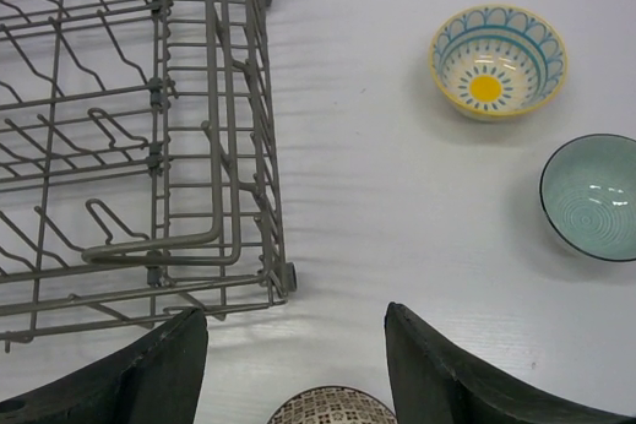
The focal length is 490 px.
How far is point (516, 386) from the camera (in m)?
0.08
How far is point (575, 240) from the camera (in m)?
0.42
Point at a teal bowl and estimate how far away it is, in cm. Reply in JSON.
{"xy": [610, 193], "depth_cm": 42.4}
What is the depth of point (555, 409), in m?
0.07
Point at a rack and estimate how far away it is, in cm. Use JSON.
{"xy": [98, 183], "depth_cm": 46.6}
